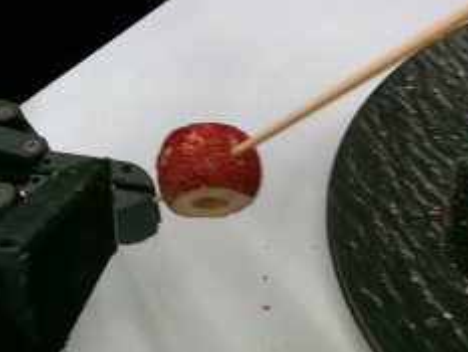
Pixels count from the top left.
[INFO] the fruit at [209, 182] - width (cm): 3.2
